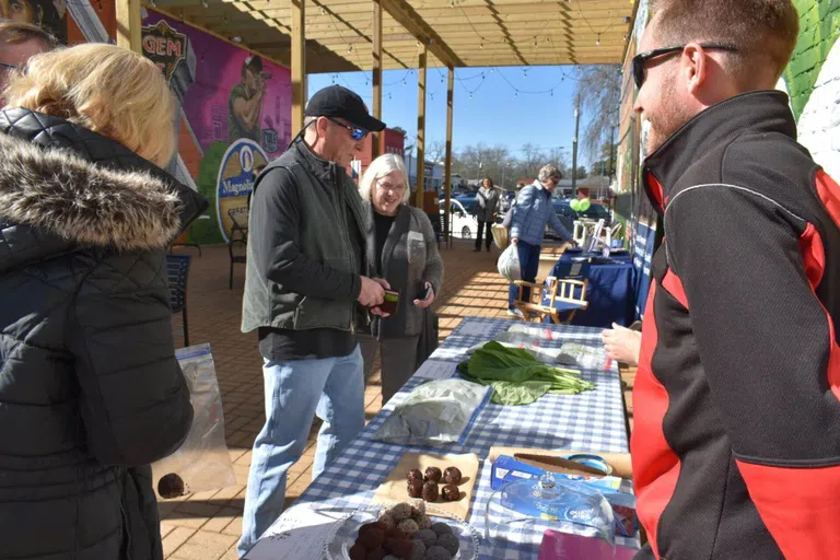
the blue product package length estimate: 0.31 m.
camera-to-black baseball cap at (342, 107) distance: 2.21 m.
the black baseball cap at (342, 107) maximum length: 0.21 m.
